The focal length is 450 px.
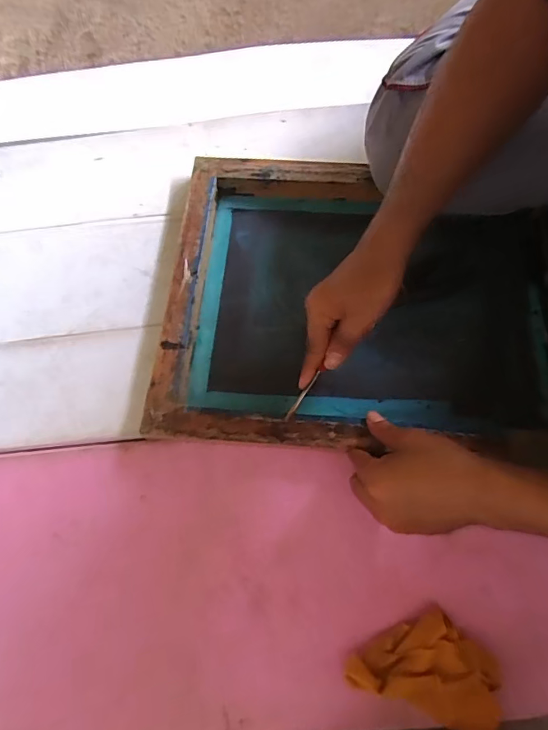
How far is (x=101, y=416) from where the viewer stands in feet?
1.66

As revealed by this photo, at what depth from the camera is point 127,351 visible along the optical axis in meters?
0.53

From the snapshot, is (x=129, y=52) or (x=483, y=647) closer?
(x=483, y=647)

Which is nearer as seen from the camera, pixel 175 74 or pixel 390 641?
pixel 390 641

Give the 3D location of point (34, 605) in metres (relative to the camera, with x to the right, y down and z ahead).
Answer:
(-0.230, 0.232, 0.454)

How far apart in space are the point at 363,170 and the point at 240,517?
42.3 cm

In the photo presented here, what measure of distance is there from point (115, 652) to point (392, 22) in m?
0.89

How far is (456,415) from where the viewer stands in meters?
0.48

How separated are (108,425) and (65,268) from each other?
0.696 feet

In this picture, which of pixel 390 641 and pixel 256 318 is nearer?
pixel 390 641

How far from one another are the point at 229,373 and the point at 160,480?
0.14 metres

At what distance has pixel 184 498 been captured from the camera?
47.7 cm

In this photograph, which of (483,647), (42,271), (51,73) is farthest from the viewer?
(51,73)

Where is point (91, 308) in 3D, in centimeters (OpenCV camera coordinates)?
(-21.8, -6.9, 55.2)

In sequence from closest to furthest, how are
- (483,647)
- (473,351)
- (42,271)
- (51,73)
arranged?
1. (483,647)
2. (473,351)
3. (42,271)
4. (51,73)

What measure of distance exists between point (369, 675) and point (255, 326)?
0.36 m

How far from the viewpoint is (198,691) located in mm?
415

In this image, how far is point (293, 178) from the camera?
555 millimetres

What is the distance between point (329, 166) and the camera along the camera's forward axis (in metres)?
0.55

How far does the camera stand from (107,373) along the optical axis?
1.702ft

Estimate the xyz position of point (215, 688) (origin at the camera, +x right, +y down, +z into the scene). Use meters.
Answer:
(-0.052, 0.291, 0.415)

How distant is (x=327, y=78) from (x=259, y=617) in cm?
70.3

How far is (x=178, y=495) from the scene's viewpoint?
47.8 centimetres
